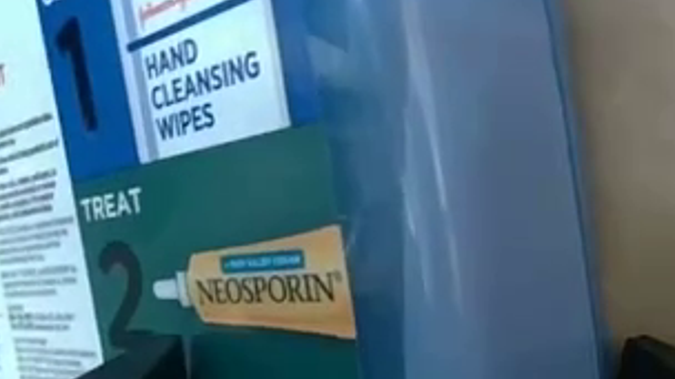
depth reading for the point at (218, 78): 4 in
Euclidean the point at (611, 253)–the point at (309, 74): 2 in
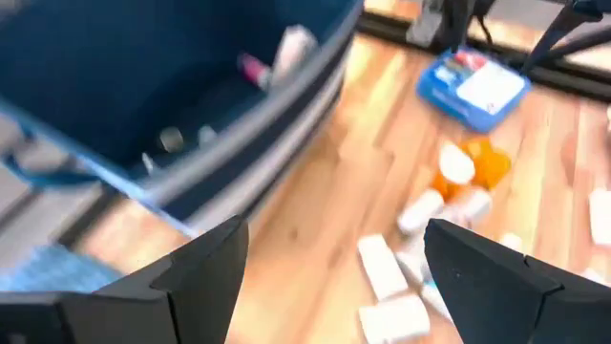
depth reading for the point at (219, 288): 3 in
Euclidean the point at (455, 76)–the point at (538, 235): 12 in
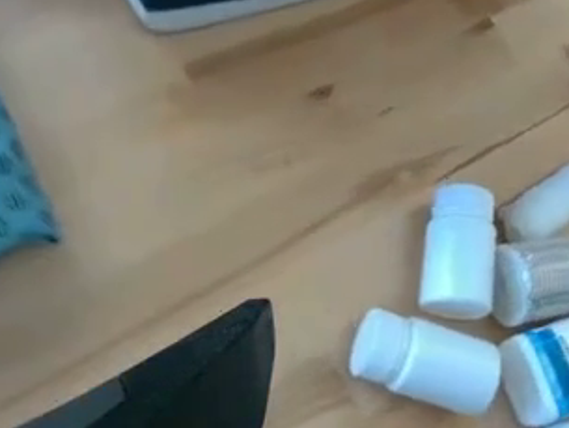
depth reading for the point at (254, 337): 4 in
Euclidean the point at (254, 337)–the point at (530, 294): 10 in
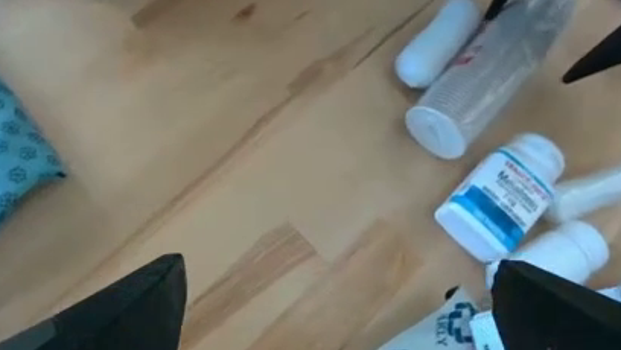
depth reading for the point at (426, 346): 11 in
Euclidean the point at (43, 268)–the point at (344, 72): 10 in
